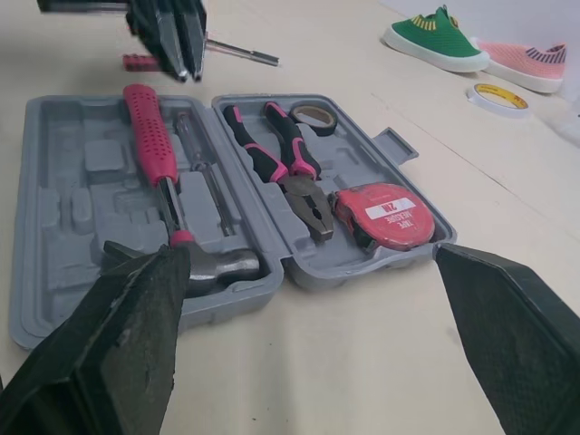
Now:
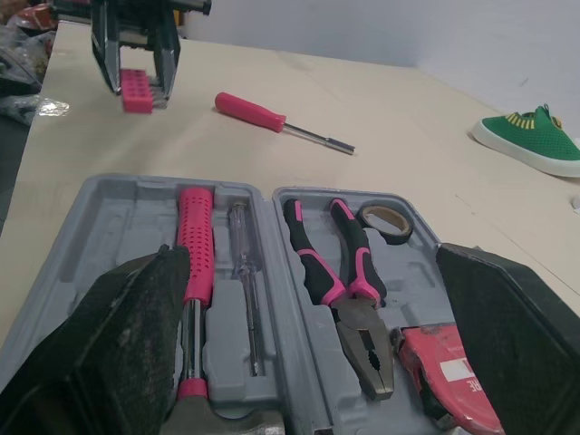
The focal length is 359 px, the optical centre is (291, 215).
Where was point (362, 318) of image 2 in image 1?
[304, 188]
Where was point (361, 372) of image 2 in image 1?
[308, 223]
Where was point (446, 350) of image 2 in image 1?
[369, 200]
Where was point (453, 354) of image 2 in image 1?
[374, 202]
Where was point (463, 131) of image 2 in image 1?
[376, 38]
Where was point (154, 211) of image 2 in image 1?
[104, 127]
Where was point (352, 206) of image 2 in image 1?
[284, 107]
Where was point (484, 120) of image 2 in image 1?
[393, 25]
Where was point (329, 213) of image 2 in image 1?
[264, 116]
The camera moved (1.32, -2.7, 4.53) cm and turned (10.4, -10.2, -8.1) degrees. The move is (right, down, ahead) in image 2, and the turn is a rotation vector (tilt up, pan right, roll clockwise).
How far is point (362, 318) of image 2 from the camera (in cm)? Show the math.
In image 1: (304, 188)
Lens distortion: small
With the camera's turn undone = (304, 188) rotated by (-10.4, 10.2, 8.1) degrees = (368, 260)
Disparity in y = 260 − 318 = -58 px
Pixels from centre = 260 − 215 = 45 px
Depth = (focal length × move down − pixels from centre × move ahead) ÷ disparity = (359 × (-2.7) − 45 × 4.53) ÷ (-58) = (-969.3 − 203.85) ÷ (-58) = -1173.15 ÷ (-58) = 20.2 cm
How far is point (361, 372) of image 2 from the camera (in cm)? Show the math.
In image 1: (308, 223)
Lens distortion: small
With the camera's turn undone = (308, 223) rotated by (-10.4, 10.2, 8.1) degrees = (368, 297)
Disparity in y = 297 − 372 = -75 px
Pixels from centre = 297 − 215 = 82 px
Depth = (focal length × move down − pixels from centre × move ahead) ÷ disparity = (359 × (-2.7) − 82 × 4.53) ÷ (-75) = (-969.3 − 371.46) ÷ (-75) = -1340.76 ÷ (-75) = 17.9 cm
